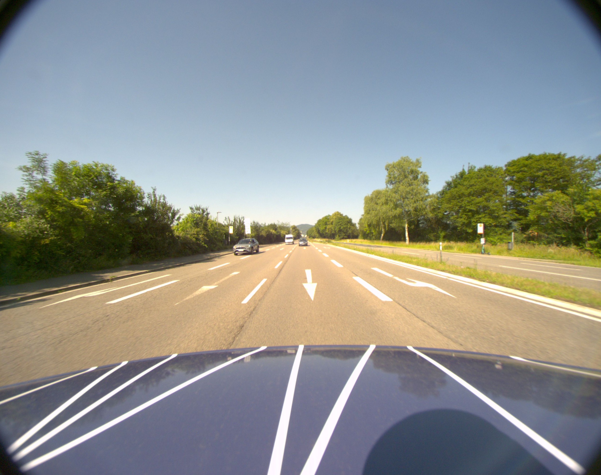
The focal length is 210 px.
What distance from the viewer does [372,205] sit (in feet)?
181

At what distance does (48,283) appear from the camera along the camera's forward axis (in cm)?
842

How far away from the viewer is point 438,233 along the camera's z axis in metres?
44.2

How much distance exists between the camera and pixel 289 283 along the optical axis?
7.90 meters

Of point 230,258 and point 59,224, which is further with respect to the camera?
point 230,258

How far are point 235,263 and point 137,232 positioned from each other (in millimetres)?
7182

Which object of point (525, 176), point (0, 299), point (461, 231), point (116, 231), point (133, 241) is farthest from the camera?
point (461, 231)

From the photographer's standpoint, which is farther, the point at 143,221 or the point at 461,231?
the point at 461,231

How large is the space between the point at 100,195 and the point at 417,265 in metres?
16.6

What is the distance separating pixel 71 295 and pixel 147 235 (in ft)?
28.7

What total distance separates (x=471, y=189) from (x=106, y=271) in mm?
43368

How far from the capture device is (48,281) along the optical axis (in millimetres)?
8650

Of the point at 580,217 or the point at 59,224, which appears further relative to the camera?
the point at 580,217

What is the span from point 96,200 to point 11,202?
345 cm

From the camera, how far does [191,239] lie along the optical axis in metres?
20.4

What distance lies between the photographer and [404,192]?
130 feet

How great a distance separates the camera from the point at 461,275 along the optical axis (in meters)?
8.16

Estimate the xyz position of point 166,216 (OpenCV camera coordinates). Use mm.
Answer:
(-10554, -1858, 16516)

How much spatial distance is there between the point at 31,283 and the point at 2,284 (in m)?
0.67

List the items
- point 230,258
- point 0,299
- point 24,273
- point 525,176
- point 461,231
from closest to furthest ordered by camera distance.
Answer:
point 0,299
point 24,273
point 230,258
point 525,176
point 461,231

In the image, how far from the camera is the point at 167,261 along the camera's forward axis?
1612 cm

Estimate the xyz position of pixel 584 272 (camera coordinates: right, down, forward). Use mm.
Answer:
(15541, 1767, 11589)

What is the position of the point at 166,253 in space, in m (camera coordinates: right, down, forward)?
(-10.78, 1.09, 16.82)
